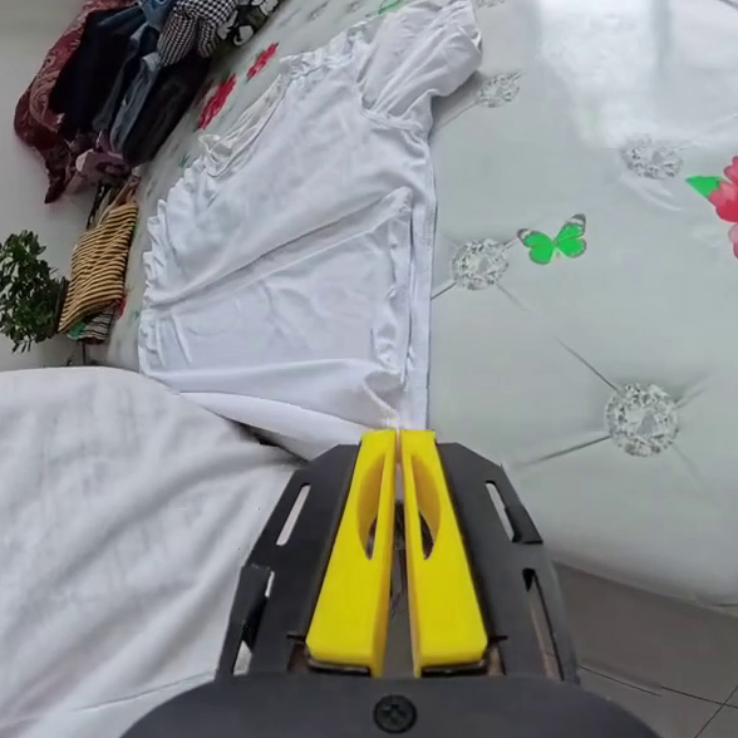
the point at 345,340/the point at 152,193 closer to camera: The point at 345,340.
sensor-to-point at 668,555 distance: 11 cm.
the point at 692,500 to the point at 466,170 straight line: 22 cm.
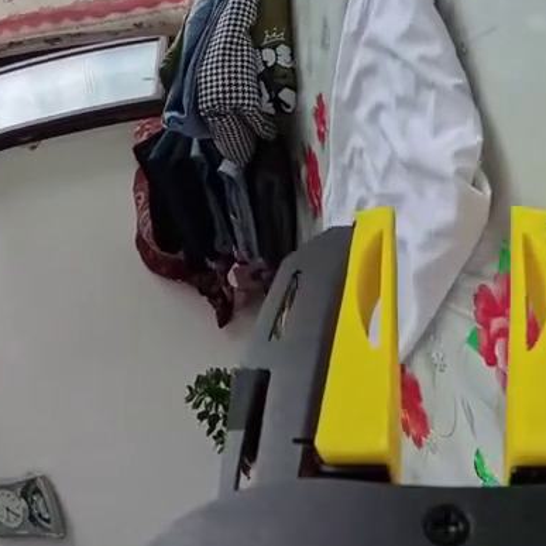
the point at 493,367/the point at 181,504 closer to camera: The point at 493,367.
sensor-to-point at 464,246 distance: 19 cm.
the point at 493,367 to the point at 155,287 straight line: 183 cm.
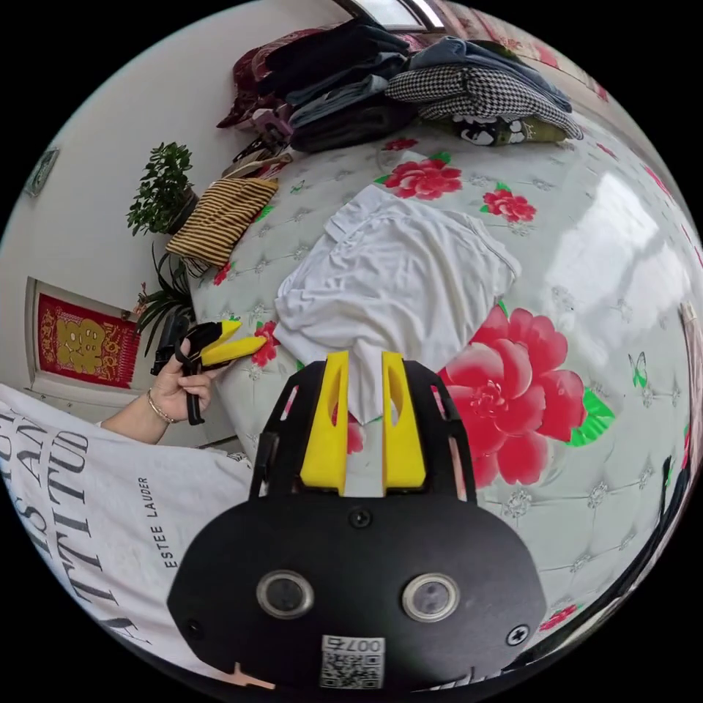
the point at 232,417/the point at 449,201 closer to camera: The point at 449,201.
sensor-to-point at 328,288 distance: 27 cm.
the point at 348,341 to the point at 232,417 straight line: 25 cm.
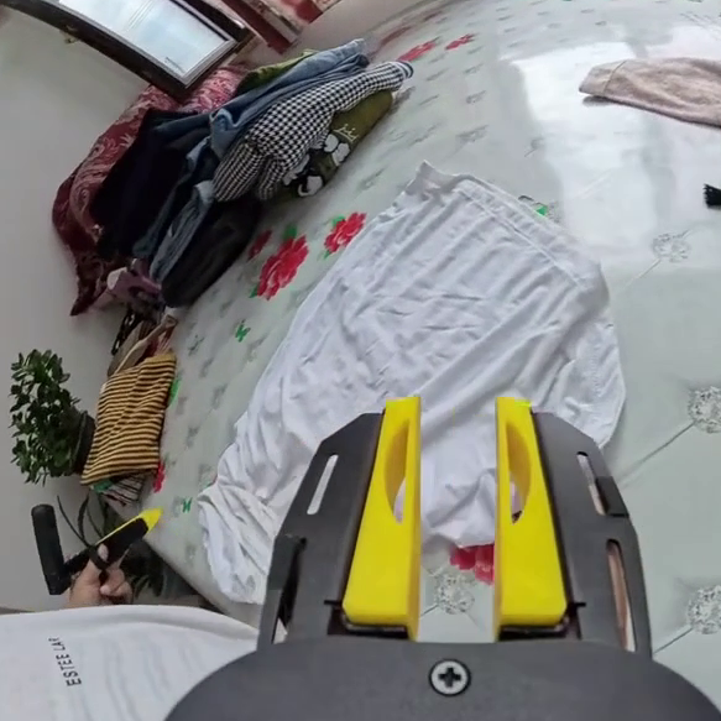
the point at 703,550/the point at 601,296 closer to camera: The point at 703,550.
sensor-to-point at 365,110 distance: 61 cm.
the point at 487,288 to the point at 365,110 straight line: 54 cm.
